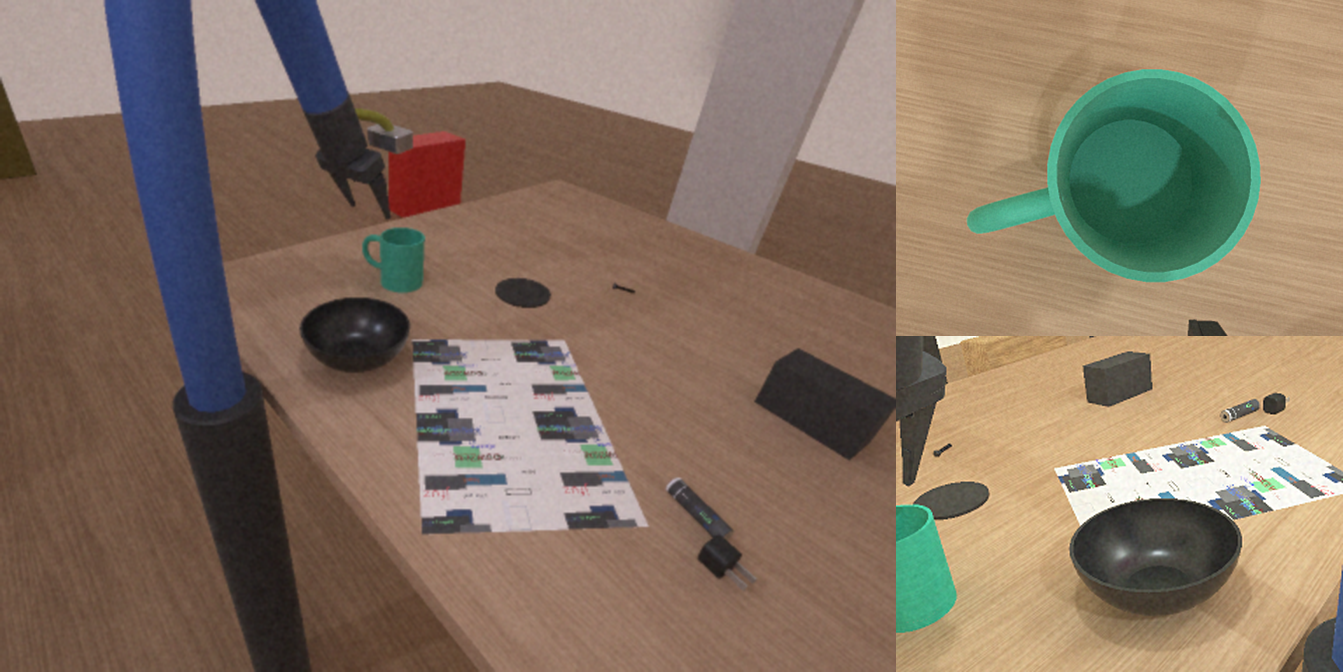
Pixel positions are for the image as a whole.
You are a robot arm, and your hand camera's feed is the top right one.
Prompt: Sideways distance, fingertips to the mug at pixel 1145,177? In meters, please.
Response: right by 0.04 meters

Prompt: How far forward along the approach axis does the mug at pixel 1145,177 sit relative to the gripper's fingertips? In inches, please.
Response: 5 inches

